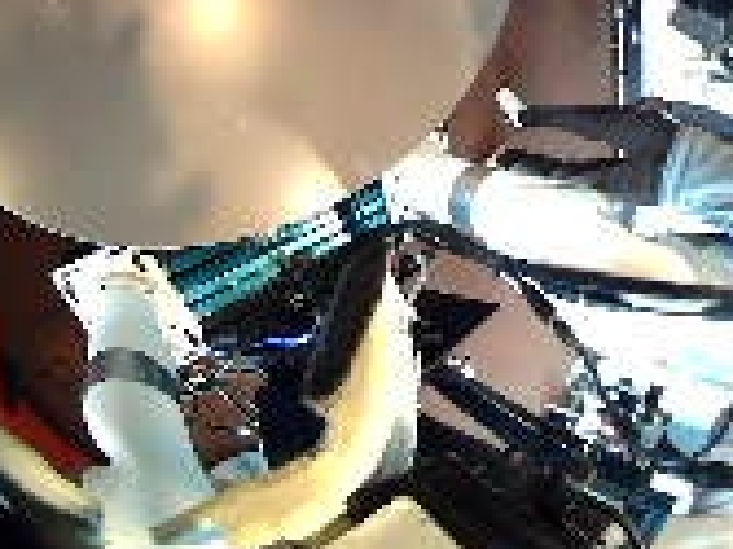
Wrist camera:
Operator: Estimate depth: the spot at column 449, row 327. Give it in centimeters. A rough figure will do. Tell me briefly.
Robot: The camera is 47 cm from the spot at column 449, row 327.
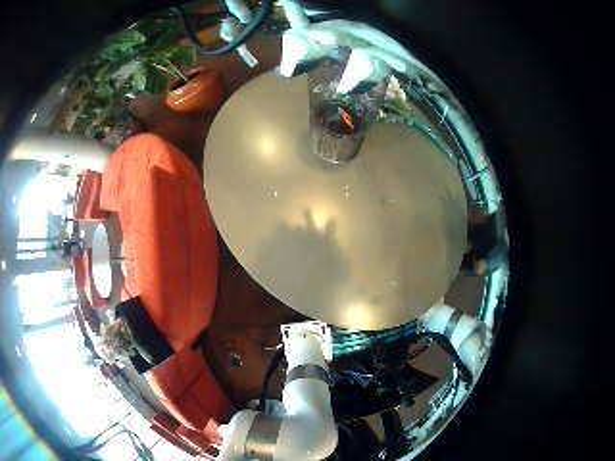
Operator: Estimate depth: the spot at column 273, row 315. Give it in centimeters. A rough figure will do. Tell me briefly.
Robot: The camera is 106 cm from the spot at column 273, row 315.
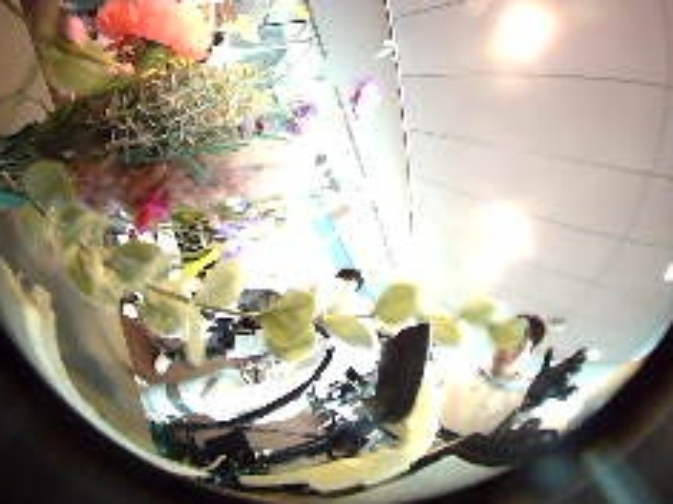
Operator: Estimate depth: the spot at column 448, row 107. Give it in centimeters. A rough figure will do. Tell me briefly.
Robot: The camera is 138 cm from the spot at column 448, row 107.
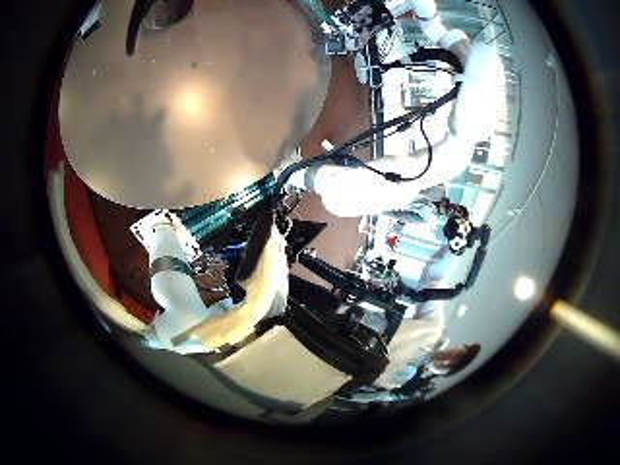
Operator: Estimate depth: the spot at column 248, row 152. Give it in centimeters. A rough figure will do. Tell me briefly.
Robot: The camera is 33 cm from the spot at column 248, row 152.
